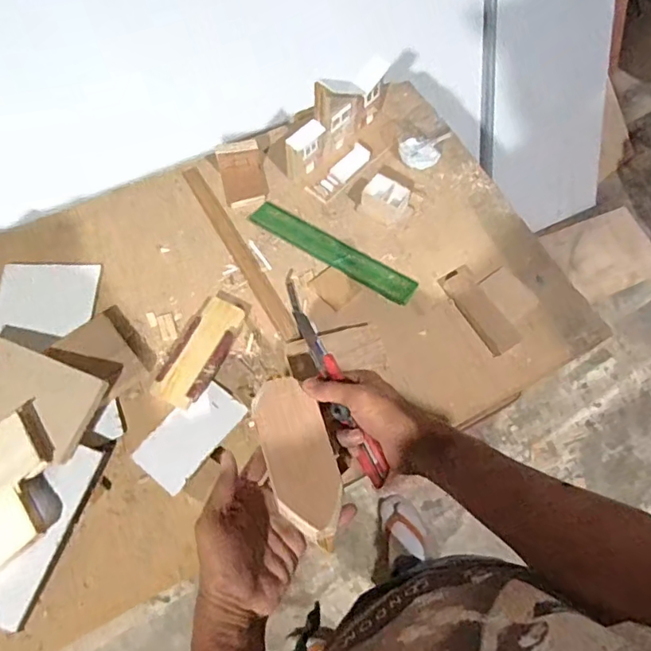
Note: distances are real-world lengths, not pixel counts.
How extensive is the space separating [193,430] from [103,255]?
11.28 inches

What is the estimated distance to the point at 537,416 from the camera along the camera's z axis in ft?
4.862

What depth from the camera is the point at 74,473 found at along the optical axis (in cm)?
58.7

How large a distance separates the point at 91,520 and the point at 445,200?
25.17 inches

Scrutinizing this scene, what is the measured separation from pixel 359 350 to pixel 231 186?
0.325 m

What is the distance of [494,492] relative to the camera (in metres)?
0.409

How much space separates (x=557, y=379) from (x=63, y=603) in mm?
1414

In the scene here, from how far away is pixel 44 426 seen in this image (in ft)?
1.923

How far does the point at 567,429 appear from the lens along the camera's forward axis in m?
1.474

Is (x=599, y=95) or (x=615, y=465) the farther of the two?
(x=599, y=95)

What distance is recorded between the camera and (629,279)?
1.716 meters

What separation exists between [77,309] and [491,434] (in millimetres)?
1185

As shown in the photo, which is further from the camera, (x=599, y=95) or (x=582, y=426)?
(x=599, y=95)

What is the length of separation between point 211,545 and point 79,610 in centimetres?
24.9

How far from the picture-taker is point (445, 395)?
67.2 cm

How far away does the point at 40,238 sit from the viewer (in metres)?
0.727

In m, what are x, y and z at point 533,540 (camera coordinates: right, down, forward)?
(0.155, 0.160, 0.390)

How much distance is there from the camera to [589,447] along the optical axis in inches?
57.70

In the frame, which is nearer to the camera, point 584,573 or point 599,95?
point 584,573

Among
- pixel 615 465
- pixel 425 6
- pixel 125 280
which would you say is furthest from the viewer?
pixel 615 465

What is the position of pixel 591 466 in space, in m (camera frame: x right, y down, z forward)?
(0.739, 0.392, 1.457)

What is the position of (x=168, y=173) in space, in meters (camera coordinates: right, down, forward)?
(-0.240, -0.232, 0.803)

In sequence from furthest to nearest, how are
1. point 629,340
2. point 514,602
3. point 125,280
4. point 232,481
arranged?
point 629,340 > point 125,280 > point 232,481 > point 514,602
